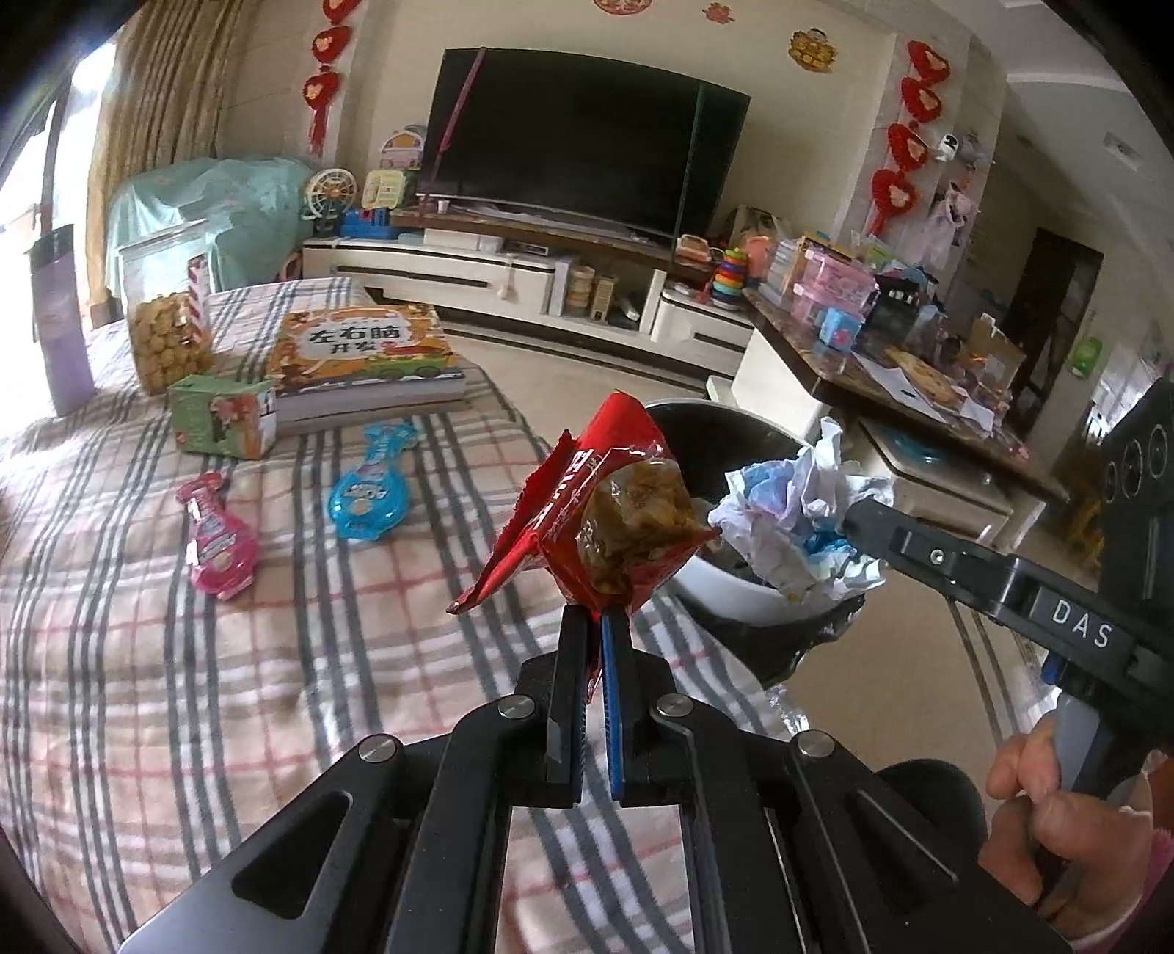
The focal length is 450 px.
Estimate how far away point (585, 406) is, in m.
1.379
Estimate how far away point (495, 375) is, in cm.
142.9
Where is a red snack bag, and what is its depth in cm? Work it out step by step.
Position in the image: (601, 514)
Opposite edges: (524, 486), (638, 608)
Size in the image = √((638 − 524)² + (608 − 486)²) = 167 px
Physical size ≈ 4.4 cm
Distance from the camera = focal length × physical size ÷ size in the image = 450 × 4.4 ÷ 167 = 11.9 cm
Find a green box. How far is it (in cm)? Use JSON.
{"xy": [218, 415], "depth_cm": 21.4}
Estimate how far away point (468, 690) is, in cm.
17.4
